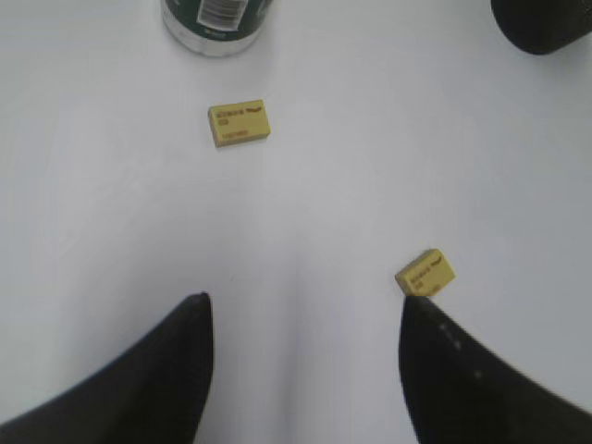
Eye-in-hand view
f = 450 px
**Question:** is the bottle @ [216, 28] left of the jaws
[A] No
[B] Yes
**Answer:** B

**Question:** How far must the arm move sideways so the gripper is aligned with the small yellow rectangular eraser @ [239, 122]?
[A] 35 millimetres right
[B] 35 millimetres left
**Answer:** B

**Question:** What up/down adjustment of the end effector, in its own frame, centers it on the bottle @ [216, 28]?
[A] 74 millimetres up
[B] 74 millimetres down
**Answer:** A

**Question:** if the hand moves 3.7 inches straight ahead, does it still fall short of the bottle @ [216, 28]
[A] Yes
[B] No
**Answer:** A

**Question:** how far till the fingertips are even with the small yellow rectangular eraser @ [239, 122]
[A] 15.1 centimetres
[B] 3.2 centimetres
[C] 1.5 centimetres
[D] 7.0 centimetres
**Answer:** A

